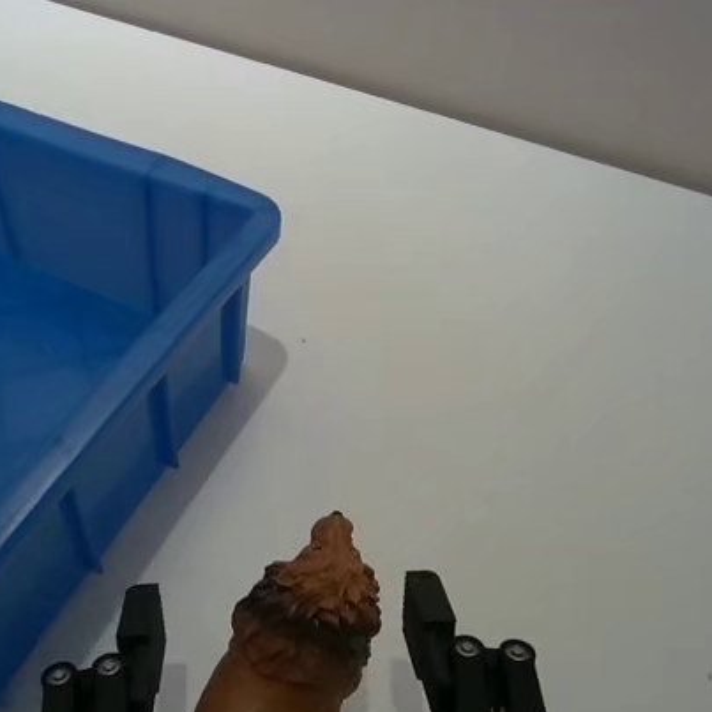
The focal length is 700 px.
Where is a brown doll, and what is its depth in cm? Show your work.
Pixel: (308, 622)
Opposite edges: (234, 629), (359, 677)
Apparent size = sqrt((359 - 234)^2 + (677 - 629)^2) = 134 px
Physical size: about 3.1 cm
Depth = focal length * physical size / apparent size = 700 * 3.1 / 134 = 16.2 cm
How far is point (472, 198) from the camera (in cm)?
36.9
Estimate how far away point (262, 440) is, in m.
0.26
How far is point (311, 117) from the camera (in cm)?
40.9
